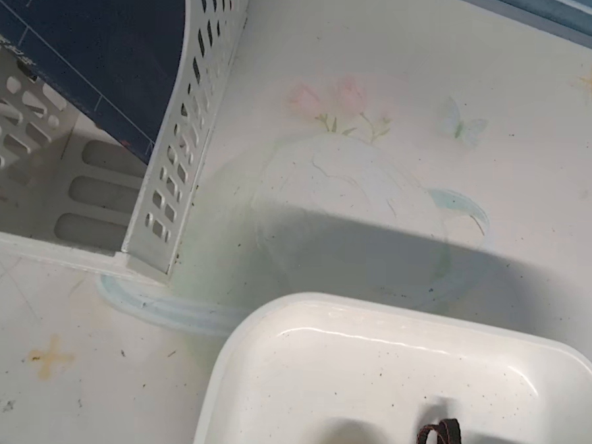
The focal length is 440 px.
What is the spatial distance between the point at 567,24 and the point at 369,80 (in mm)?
223

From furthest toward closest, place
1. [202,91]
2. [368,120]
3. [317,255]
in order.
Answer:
[368,120] → [317,255] → [202,91]

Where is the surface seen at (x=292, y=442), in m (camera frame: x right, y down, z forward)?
(0.002, 0.132, 0.298)

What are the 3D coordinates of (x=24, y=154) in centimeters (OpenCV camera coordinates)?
(-14.5, -3.7, 28.7)

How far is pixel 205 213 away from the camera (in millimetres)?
324

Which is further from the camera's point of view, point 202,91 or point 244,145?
point 244,145

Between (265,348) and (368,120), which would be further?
(368,120)

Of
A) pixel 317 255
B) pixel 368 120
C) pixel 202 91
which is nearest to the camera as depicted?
pixel 202 91

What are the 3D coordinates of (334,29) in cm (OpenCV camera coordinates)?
(3.3, -14.6, 35.5)

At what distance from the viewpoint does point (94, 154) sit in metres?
0.324

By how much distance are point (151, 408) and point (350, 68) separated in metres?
0.260

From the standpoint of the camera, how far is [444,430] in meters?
0.287

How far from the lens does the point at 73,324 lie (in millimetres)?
310

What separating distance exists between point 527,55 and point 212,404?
359 mm

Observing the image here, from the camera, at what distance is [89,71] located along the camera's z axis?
9.82 inches

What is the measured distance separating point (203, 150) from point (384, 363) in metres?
0.187

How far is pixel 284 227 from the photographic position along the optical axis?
1.063ft

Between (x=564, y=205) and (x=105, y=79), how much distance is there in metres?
0.341

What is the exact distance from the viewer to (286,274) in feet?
1.045

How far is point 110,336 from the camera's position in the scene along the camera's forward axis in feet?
1.013

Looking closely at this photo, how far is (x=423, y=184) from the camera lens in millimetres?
335

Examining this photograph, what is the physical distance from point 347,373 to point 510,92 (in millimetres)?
258

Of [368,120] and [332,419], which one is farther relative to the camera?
[368,120]
